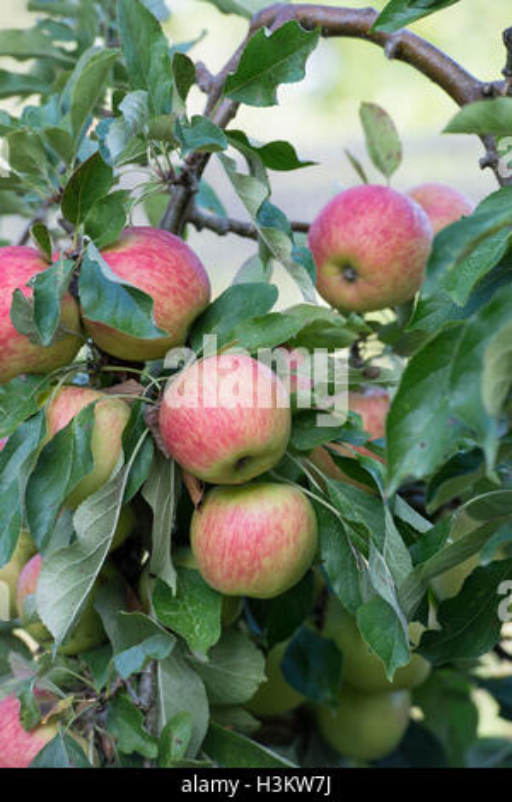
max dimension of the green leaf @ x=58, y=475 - 0.073 m
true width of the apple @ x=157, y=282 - 0.070 m
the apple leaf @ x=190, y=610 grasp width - 0.044 m
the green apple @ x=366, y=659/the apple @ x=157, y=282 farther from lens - the green apple
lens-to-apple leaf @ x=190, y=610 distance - 0.831 m
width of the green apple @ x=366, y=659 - 0.075 m
